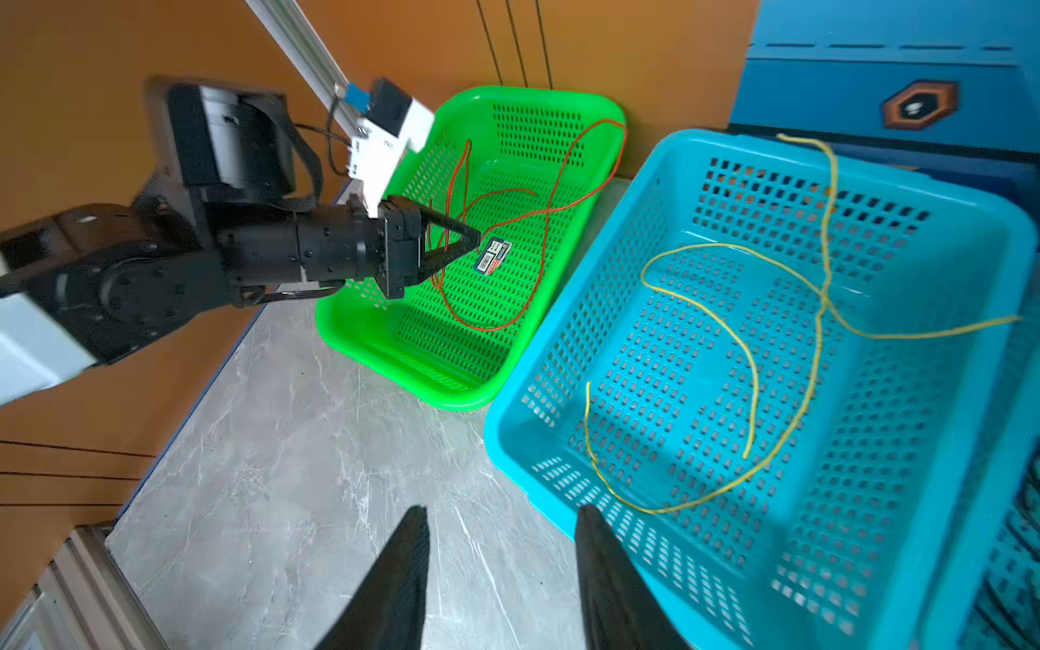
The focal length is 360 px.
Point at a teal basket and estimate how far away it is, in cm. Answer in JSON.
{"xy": [799, 563], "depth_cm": 26.8}
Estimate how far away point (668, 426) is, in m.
0.360
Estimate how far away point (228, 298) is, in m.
0.239
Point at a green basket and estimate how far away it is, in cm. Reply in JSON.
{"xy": [453, 364], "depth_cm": 45.3}
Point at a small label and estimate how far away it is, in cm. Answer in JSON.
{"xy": [496, 249], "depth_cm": 50.2}
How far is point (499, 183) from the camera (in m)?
0.552
